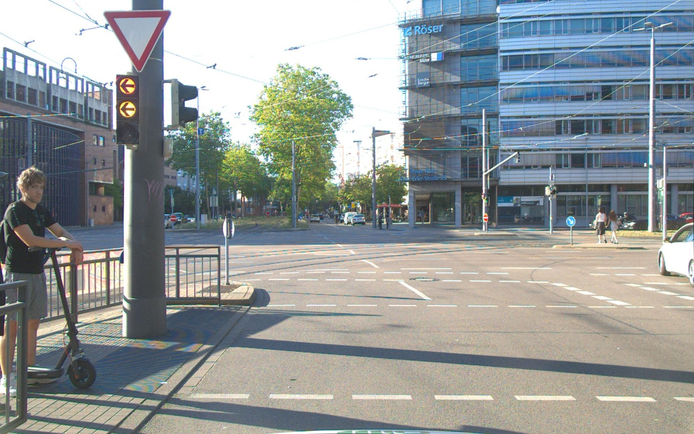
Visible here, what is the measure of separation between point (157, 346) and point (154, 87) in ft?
9.97

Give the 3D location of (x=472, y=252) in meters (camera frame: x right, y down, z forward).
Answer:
(4.73, 1.47, 23.06)

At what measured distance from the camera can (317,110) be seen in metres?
64.8

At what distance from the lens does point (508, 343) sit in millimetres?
7110

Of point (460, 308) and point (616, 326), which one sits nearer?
point (616, 326)

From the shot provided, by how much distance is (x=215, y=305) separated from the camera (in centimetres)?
1002

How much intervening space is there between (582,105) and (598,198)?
30.7 ft

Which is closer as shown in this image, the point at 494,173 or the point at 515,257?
the point at 515,257

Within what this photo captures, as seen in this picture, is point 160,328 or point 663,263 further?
point 663,263

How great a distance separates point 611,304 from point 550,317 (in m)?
2.19

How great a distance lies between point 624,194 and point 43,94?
6988 cm

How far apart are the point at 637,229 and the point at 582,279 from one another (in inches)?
1272

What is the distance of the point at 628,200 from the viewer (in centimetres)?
6049

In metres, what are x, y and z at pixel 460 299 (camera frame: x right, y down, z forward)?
(2.01, 1.53, 10.89)

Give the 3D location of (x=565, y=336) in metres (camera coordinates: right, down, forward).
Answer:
(2.76, 1.52, 7.56)

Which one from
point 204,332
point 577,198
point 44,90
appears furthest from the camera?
point 44,90

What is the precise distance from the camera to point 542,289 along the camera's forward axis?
12.5 m

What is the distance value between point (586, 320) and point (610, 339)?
1234 mm

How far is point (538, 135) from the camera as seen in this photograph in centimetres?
5996

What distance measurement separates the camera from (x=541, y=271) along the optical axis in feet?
53.4

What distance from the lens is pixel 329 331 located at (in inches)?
312

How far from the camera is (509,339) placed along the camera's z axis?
7.37 meters

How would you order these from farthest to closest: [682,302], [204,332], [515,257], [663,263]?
1. [515,257]
2. [663,263]
3. [682,302]
4. [204,332]
